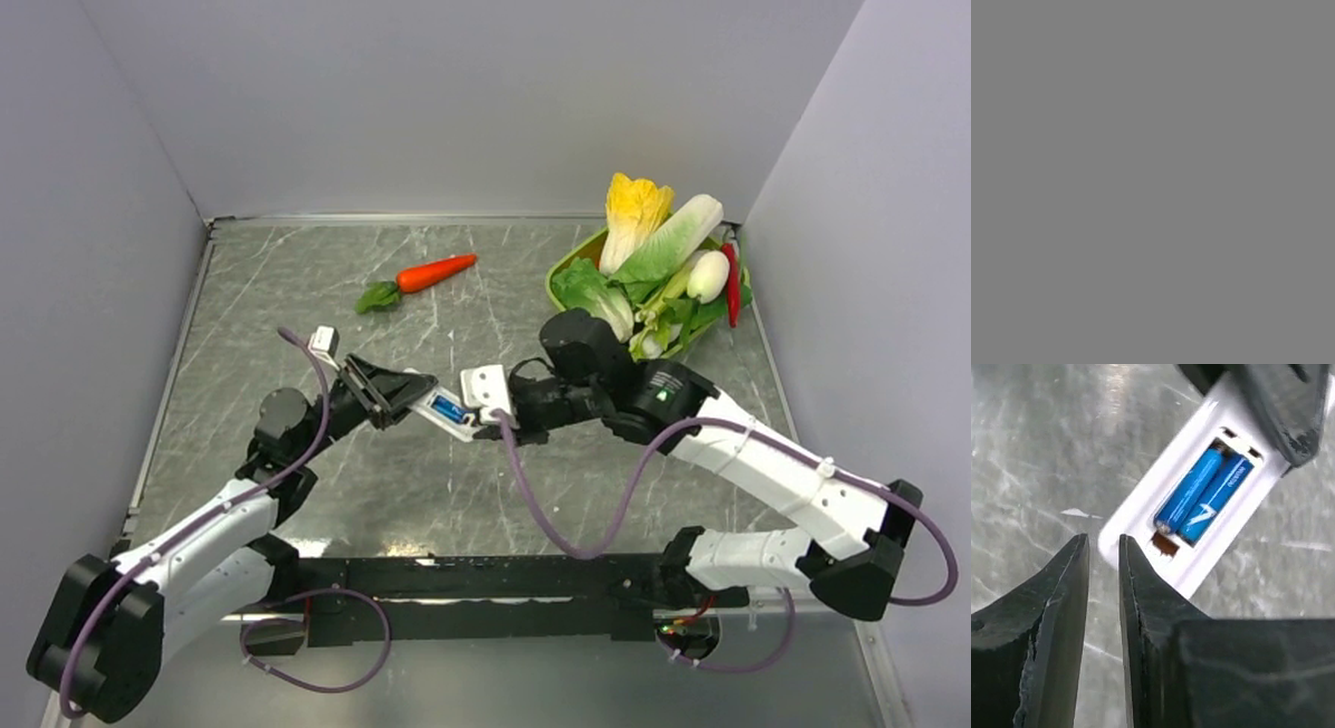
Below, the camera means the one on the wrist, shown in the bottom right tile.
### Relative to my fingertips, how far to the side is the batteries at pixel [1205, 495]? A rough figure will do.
4 cm right

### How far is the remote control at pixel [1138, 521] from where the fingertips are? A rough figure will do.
4 cm

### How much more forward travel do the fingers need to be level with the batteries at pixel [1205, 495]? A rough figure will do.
4 cm

